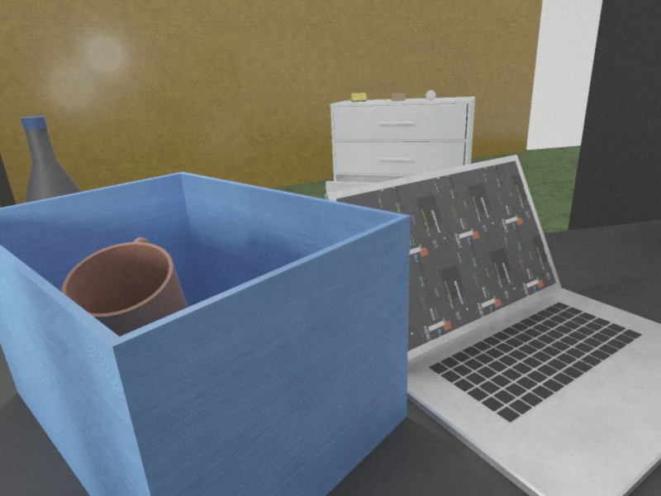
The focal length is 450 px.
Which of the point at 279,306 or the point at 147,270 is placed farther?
the point at 147,270

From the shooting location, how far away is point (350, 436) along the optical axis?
397mm

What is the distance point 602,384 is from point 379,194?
32.8 cm

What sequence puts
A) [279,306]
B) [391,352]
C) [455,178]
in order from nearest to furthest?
1. [279,306]
2. [391,352]
3. [455,178]

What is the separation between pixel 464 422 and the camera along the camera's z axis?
44.4 centimetres

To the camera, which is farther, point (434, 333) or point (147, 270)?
point (434, 333)

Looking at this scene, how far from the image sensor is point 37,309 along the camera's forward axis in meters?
0.313

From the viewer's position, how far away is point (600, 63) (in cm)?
143.6

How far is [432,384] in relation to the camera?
49.9cm

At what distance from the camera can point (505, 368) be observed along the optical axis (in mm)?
519

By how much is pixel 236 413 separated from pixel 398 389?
0.676 feet

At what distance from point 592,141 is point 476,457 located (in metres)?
1.428

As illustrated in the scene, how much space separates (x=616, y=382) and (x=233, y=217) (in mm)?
480

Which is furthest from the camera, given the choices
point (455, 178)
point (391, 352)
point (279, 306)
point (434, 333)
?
point (455, 178)

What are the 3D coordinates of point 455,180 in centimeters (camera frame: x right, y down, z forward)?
(17.8, -9.6, 63.9)

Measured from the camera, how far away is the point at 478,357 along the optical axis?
54.0 centimetres

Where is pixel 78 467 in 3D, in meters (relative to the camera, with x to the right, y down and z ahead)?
(-0.223, 0.194, 0.397)

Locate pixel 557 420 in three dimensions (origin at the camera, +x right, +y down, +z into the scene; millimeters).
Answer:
(222, 169, 440)

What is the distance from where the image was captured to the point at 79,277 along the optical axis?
1.251ft

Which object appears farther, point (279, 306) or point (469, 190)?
point (469, 190)

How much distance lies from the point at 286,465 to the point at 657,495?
30.9 cm

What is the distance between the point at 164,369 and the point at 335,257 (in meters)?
0.141

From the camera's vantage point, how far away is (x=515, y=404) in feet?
1.516
